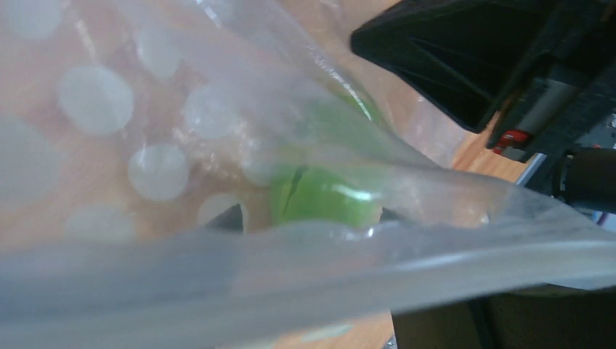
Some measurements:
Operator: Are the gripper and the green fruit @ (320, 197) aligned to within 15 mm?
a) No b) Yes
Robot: a)
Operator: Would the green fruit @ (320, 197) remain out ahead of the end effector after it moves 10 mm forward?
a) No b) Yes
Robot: b)
